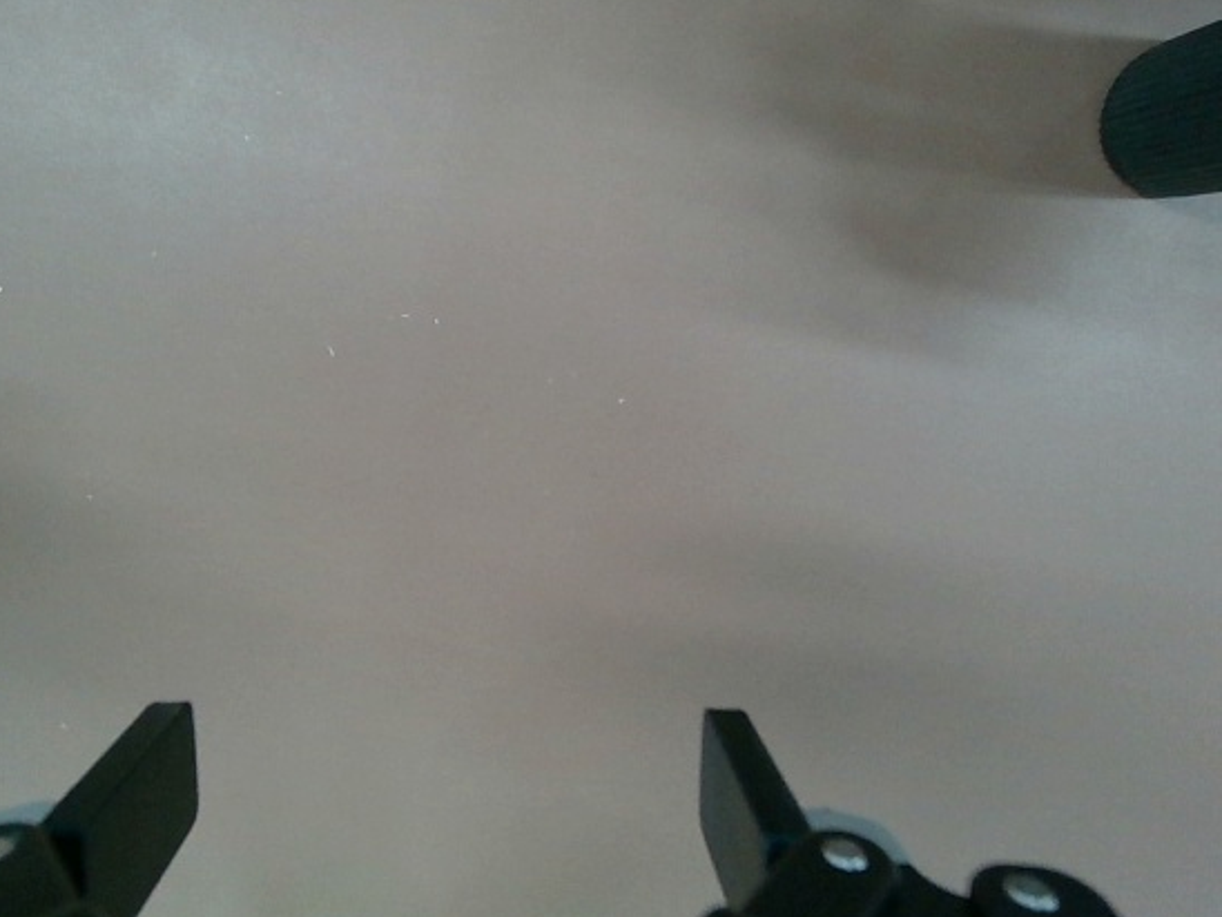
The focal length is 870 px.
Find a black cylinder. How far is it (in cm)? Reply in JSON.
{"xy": [1165, 99], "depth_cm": 47.3}
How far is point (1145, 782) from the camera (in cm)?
60.9
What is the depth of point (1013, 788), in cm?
61.0
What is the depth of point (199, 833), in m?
0.620
